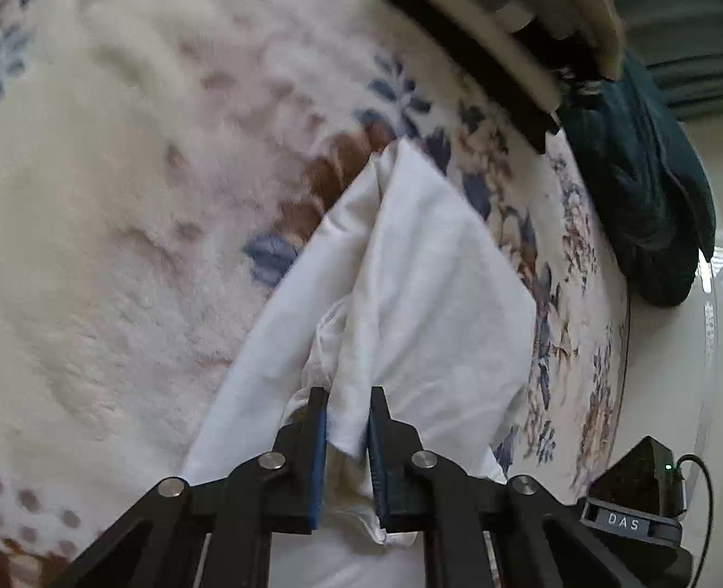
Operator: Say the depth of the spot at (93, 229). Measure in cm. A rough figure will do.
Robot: 10 centimetres
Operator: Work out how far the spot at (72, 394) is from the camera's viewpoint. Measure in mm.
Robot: 90 millimetres
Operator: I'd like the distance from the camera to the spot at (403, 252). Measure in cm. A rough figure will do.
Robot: 16 centimetres
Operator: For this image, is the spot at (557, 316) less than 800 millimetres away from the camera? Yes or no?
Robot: Yes
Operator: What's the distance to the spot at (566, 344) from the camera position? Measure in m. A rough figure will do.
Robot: 0.38 metres
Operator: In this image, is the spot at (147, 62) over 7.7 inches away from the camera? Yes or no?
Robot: No
